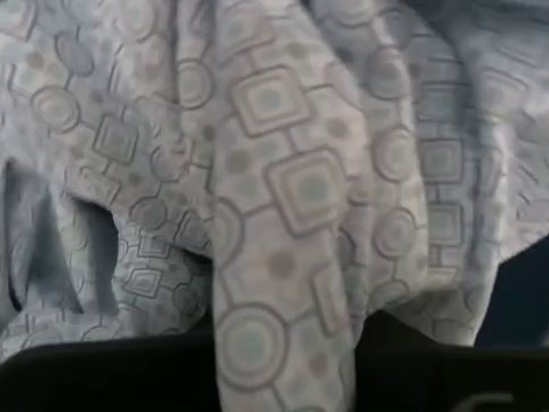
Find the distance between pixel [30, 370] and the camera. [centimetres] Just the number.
3.4

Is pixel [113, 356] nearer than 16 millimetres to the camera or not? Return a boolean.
false

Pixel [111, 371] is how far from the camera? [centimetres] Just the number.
3.5

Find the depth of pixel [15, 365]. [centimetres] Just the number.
3.3

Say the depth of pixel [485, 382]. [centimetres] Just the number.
3.8

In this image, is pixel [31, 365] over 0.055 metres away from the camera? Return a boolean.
false

